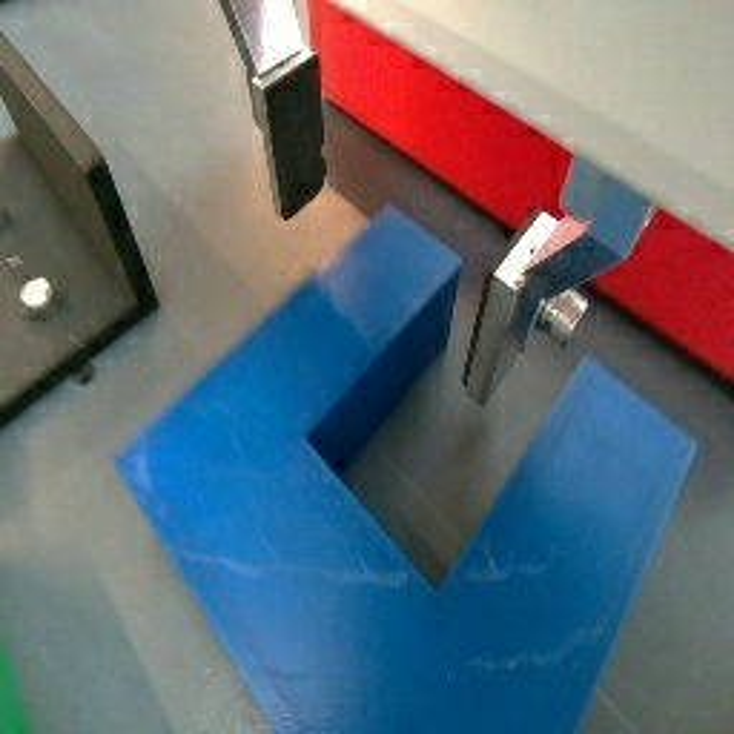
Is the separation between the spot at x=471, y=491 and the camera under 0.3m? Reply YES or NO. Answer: YES
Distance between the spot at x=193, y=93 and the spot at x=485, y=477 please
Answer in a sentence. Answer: The estimated distance from the spot at x=485, y=477 to the spot at x=193, y=93 is 0.217m.
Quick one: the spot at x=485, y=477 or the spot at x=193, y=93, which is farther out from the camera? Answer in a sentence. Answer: Comparing the spot at x=193, y=93 with the spot at x=485, y=477, the object at greater depth is the spot at x=193, y=93.
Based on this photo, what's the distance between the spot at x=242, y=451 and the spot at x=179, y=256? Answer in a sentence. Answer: The actual distance between the spot at x=242, y=451 and the spot at x=179, y=256 is close to 0.101m.
